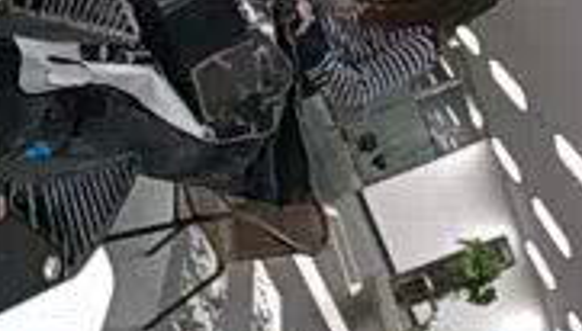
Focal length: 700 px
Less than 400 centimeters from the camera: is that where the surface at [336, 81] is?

Yes.

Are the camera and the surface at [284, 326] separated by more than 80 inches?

Yes.

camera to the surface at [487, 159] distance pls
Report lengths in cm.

About 614.1 centimeters.

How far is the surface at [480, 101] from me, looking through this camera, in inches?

About 242.9 inches.

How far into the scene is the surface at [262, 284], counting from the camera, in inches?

About 175.4 inches.

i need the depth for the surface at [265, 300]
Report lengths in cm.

About 438.3 centimeters.

